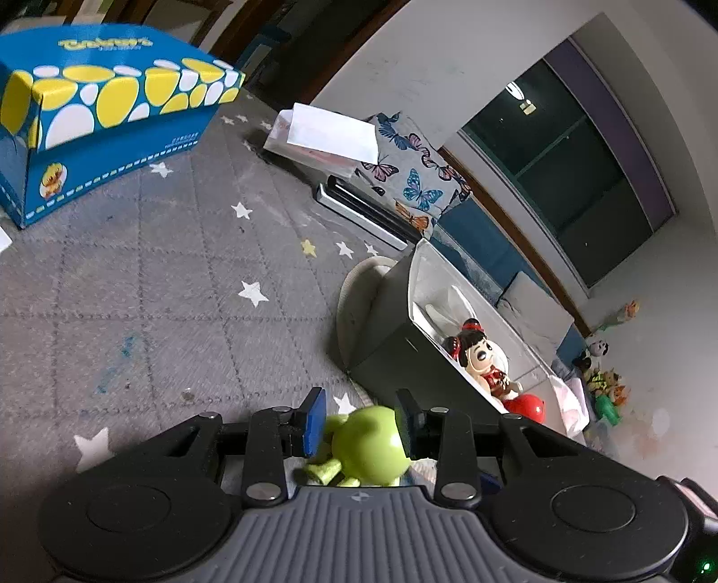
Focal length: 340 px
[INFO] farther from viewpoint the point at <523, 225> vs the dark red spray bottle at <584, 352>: not found
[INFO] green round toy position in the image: <368, 444>
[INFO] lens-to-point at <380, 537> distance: 4.9 centimetres
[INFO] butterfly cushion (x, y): <404, 180>
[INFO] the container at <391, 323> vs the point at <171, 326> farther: the container at <391, 323>
